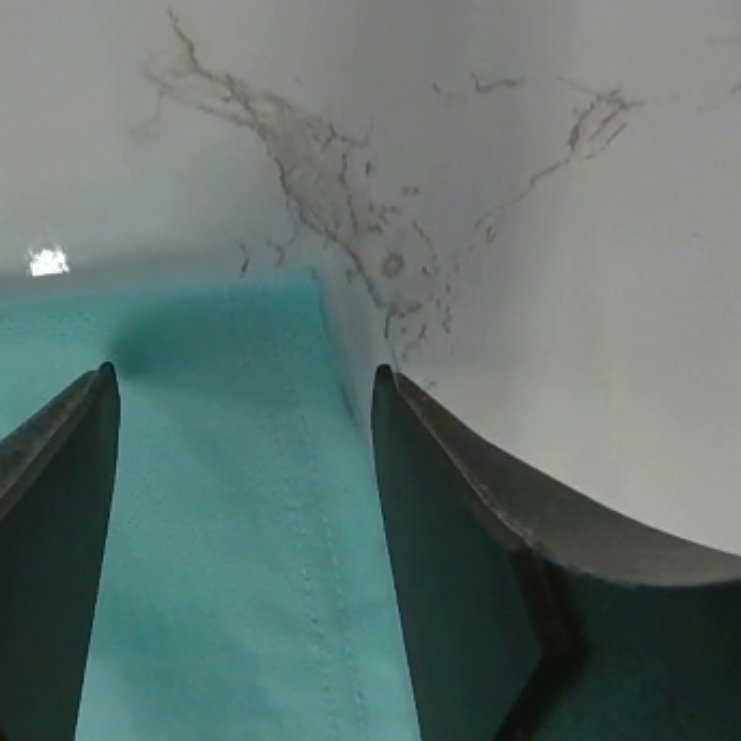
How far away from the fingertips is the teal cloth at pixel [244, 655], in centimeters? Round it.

7 cm.

